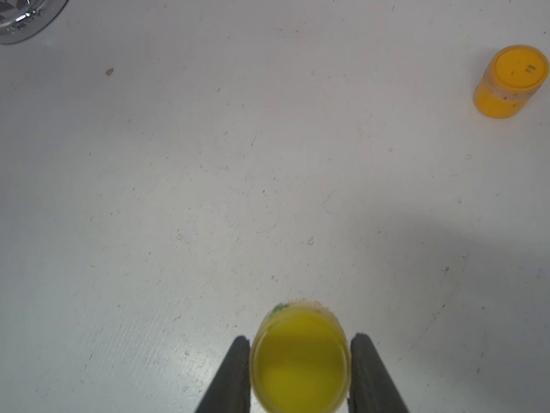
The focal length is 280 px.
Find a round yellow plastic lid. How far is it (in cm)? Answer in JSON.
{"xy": [520, 63], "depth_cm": 19.4}
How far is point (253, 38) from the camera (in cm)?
29.6
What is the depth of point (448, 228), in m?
0.202
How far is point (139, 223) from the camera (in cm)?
25.6
